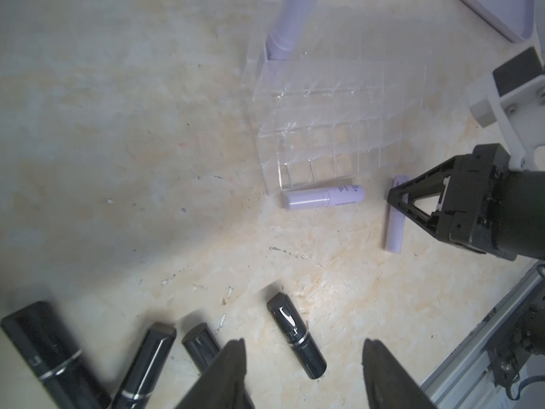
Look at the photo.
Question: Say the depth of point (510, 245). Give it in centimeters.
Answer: 13.8 centimeters

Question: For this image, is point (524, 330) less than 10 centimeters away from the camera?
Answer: no

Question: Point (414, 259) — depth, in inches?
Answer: 9.8 inches

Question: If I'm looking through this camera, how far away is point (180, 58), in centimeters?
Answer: 18.6 centimeters

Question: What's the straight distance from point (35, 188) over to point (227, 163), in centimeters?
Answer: 11.5 centimeters

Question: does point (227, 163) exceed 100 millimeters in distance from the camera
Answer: yes

